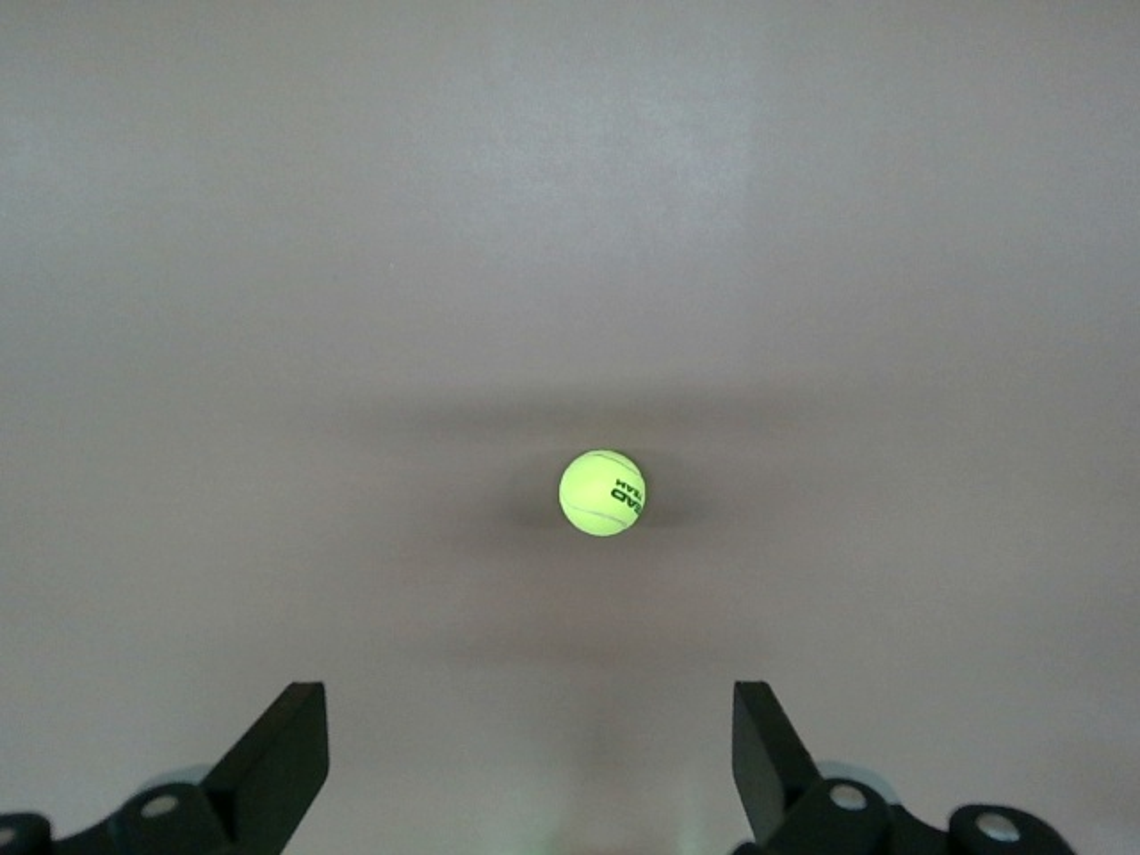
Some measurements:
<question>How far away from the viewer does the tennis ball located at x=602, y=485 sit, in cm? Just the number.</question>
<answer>47.5</answer>
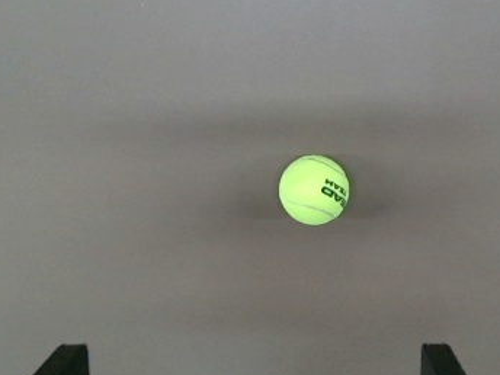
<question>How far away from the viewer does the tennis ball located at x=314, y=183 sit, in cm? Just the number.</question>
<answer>47.5</answer>
